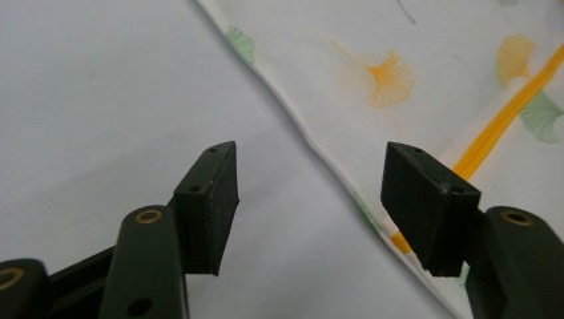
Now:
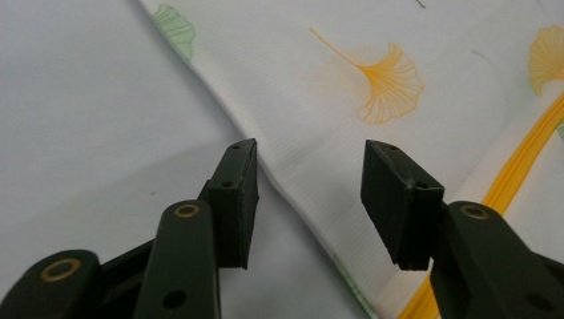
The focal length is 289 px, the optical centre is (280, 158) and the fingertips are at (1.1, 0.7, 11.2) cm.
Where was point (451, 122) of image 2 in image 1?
[436, 107]
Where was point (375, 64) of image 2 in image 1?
[379, 66]
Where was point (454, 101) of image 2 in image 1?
[438, 92]
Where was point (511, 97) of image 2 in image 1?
[483, 90]
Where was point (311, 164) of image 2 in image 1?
[336, 134]
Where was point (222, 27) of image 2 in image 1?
[272, 40]
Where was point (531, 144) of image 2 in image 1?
[498, 124]
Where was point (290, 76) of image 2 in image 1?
[318, 74]
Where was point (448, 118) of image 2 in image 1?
[433, 104]
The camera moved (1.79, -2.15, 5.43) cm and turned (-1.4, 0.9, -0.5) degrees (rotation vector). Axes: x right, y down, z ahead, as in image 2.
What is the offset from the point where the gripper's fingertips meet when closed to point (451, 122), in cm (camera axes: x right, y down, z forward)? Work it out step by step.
Same point in image 1: (436, 107)
Lens distortion: small
Corrected for the turn = (436, 107) rotated by (1.4, -0.9, 0.5) degrees = (431, 101)
Disparity in y = 101 - 122 = -21 px
Pixels from centre = 101 - 158 = -57 px
Depth = (focal length * move down - pixels from centre * move ahead) / disparity = (289 * (-2.15) - (-57) * 5.43) / (-21) = (-621.35 - (-309.51)) / (-21) = -311.84 / (-21) = 14.8 cm
Right of the camera = (x - centre x) * depth / focal length = (451 - 280) * 14.8 / 289 = 8.8 cm
Down from the camera = (y - centre y) * depth / focal length = (122 - 158) * 14.8 / 289 = -1.8 cm
Offset = (right, down, depth) - fingertips = (8.8, -1.8, 14.8) - (1.1, 0.7, 11.2) = (7.7, -2.5, 3.6) cm
Would closing now pinch that exact spot? no
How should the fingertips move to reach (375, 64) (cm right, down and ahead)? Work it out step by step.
Same point in image 1: (379, 66)
Lens distortion: small
Corrected for the turn = (379, 66) rotated by (1.4, -0.9, 0.5) degrees = (376, 60)
Disparity in y = 60 - 64 = -4 px, too small to triangulate
Depth by eye ≈ 14.7 cm
Right of the camera = (x - centre x) * depth / focal length = (375 - 280) * 14.7 / 289 = 4.8 cm
Down from the camera = (y - centre y) * depth / focal length = (64 - 158) * 14.7 / 289 = -4.8 cm
Offset = (right, down, depth) - fingertips = (4.8, -4.8, 14.7) - (1.1, 0.7, 11.2) = (3.7, -5.5, 3.5) cm
Would closing now pinch that exact spot? no
